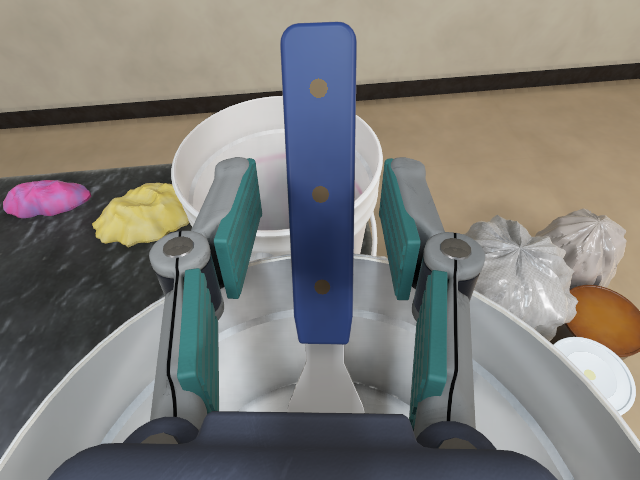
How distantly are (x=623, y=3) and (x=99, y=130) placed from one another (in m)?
2.646

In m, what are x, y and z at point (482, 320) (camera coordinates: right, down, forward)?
(0.065, 0.032, 0.160)

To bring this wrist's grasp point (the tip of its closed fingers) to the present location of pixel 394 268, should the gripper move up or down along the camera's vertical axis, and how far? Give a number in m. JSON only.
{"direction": "down", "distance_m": 0.019}

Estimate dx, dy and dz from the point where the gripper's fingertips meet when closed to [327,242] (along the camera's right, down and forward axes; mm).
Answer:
(3, 11, 10)

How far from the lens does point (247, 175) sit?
5.14 inches

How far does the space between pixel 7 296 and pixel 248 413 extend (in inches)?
19.16

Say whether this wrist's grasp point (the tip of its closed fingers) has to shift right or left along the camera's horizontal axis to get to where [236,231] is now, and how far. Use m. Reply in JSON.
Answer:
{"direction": "left", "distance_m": 0.023}

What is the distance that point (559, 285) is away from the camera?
939mm

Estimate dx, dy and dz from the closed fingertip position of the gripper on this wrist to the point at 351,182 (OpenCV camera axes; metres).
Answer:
(0.011, -0.010, 0.003)

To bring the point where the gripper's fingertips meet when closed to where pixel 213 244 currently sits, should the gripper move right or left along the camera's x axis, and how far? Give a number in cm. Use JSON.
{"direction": "left", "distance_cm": 3.0}

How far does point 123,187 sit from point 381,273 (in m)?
0.461

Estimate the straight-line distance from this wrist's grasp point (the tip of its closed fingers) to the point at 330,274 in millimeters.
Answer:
27

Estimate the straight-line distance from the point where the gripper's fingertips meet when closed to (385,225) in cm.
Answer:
2.4

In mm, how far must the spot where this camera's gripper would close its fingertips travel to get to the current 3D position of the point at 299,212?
10

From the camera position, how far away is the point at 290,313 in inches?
7.90

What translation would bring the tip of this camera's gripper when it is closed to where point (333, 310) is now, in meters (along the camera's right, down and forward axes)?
(0.005, 0.037, 0.017)

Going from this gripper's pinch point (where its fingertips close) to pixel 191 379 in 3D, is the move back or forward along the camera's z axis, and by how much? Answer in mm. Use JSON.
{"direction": "back", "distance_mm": 58}

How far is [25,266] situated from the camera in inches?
17.72

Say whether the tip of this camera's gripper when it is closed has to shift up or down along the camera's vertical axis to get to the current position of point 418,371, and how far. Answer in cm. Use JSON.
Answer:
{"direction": "down", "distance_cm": 3.9}

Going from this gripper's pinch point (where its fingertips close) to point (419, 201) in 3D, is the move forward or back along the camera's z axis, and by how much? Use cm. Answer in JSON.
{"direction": "back", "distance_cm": 1.9}
